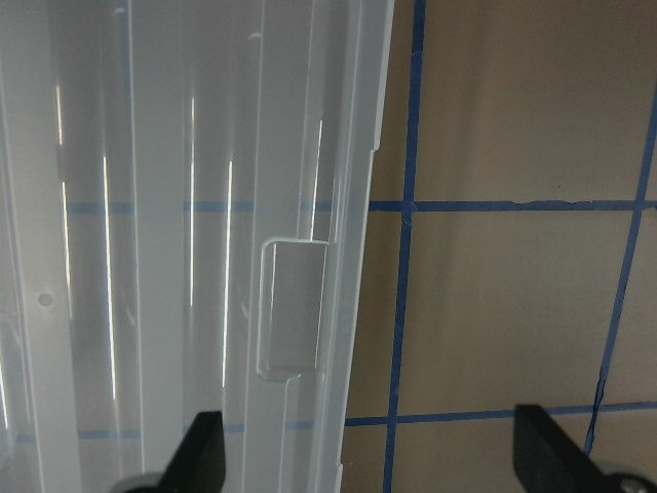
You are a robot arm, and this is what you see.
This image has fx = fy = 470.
what depth is the spot at pixel <555, 453> at
In inches, please. Digits only. -> 4.7
Which object, the spot at pixel <639, 467> or the spot at pixel <520, 227>, has more distance to the camera? -> spot at pixel <639, 467>
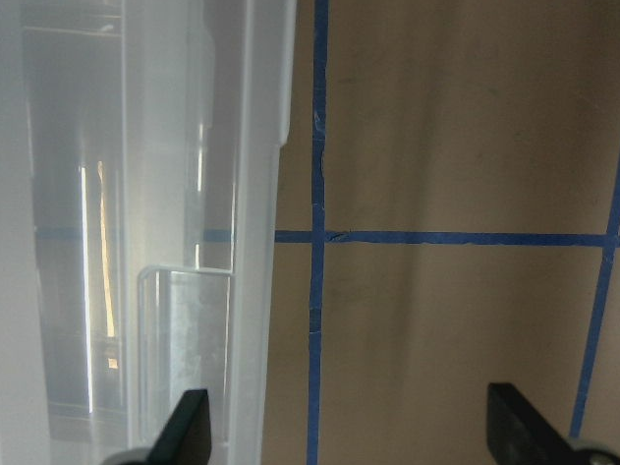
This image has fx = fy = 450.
what depth is the spot at pixel <422, 279> at
In inches, please. Digits only. -> 14.7
Which object, the spot at pixel <416, 119> or the spot at pixel <399, 427>, has more distance to the camera? -> spot at pixel <399, 427>
